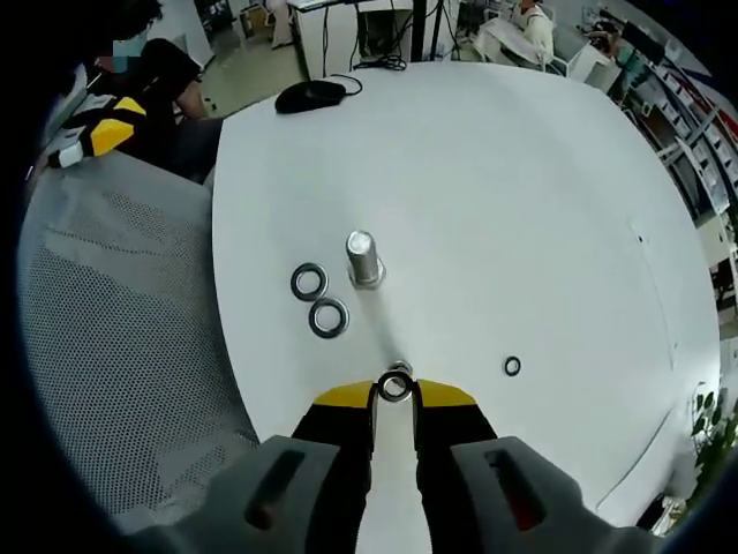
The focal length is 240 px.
Prompt: Depth ordering question: the spot at pixel x=479, y=147 in front of the spot at pixel x=558, y=306 relative to the camera?
Response: no

Prompt: Is the gap between the camera and the spot at pixel x=301, y=386 smaller than 100 mm?
Response: no

Prompt: the spot at pixel x=554, y=136 or the spot at pixel x=451, y=319 nearer to camera
Response: the spot at pixel x=451, y=319

Prompt: From where the camera stands, is the spot at pixel x=557, y=114 or the spot at pixel x=296, y=368 closer?
Response: the spot at pixel x=296, y=368

Prompt: The spot at pixel x=451, y=319 is how far from the spot at pixel x=558, y=306?
Response: 124 mm

Prompt: Please estimate how far the spot at pixel x=296, y=368 lies from the spot at pixel x=554, y=136.
Response: 492 mm

